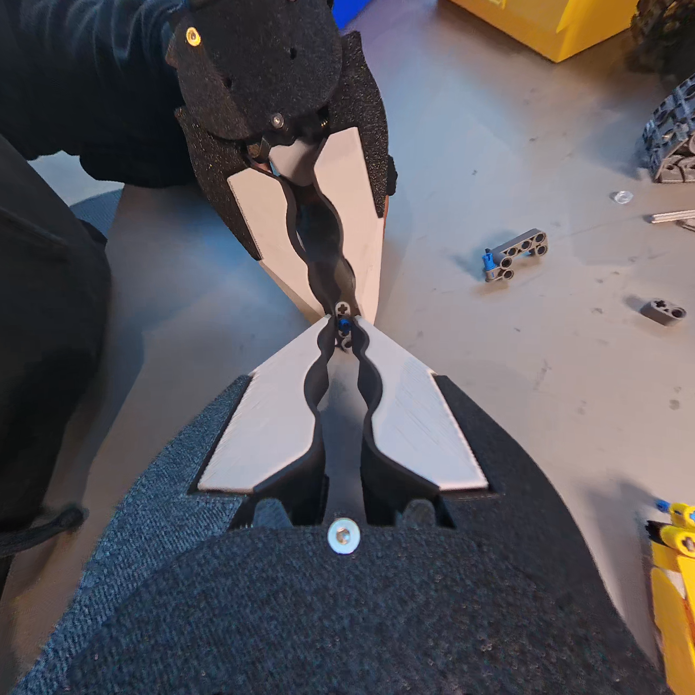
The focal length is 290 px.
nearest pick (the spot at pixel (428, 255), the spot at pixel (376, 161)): the spot at pixel (376, 161)
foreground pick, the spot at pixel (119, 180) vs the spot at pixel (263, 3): the spot at pixel (263, 3)
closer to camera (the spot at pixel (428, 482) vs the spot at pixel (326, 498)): the spot at pixel (428, 482)
